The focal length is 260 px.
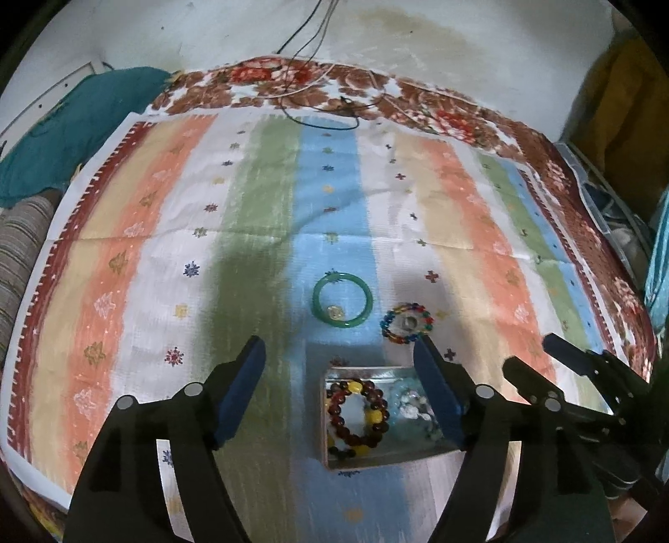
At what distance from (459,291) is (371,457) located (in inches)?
10.14

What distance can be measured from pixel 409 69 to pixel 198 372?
102.7 cm

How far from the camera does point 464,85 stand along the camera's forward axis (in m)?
0.701

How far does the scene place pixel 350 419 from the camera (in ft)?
0.780

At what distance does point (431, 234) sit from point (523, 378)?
0.306 meters

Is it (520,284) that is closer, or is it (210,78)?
(520,284)

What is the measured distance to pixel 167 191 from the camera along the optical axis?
351 millimetres

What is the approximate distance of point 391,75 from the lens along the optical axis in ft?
2.205

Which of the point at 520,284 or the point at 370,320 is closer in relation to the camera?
the point at 370,320

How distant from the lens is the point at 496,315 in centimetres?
34.6

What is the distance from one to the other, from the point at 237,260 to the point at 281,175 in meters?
0.186

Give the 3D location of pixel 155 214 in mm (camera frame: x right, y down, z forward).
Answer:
(-288, -96, 323)

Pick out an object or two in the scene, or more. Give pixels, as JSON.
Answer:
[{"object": "beaded bracelets", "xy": [358, 412]}]

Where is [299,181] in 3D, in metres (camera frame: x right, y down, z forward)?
(-0.066, -0.159, 0.412)

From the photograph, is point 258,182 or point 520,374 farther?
point 258,182

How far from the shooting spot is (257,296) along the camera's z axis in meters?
0.295

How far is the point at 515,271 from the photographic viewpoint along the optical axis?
40.6 centimetres

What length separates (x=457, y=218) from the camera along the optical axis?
0.440 metres
